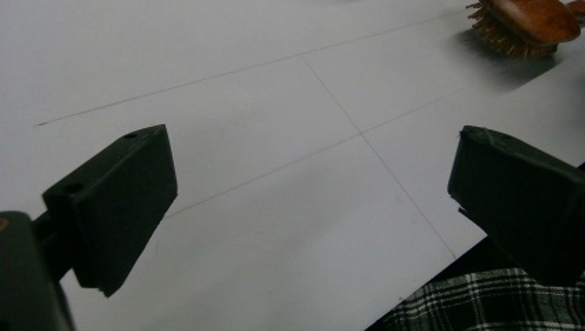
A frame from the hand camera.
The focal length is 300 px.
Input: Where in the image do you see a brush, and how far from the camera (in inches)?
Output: 530,21, 10.2 inches
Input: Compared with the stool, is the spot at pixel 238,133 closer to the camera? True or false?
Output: not in frame
